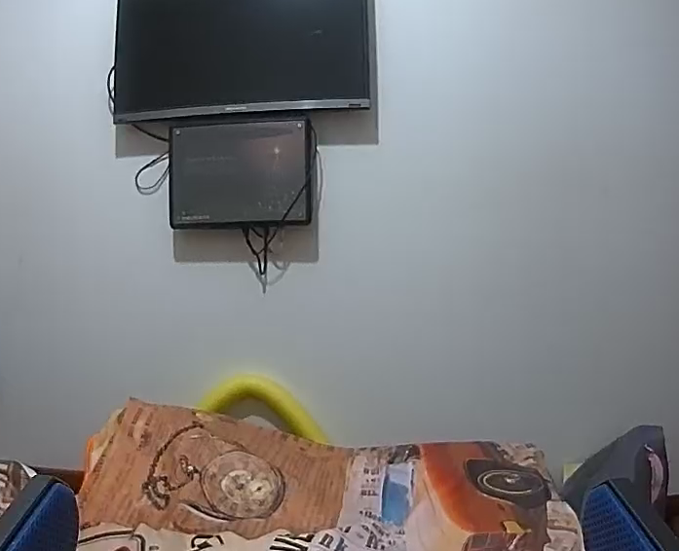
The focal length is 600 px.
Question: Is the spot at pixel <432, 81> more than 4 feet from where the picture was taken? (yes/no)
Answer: yes

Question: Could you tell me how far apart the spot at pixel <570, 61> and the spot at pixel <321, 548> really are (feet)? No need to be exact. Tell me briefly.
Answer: approx 5 feet

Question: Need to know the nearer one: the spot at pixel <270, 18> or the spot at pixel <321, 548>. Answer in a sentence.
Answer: It's the spot at pixel <321, 548>.

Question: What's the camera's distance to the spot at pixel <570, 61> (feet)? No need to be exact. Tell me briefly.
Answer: Close to 5 feet.

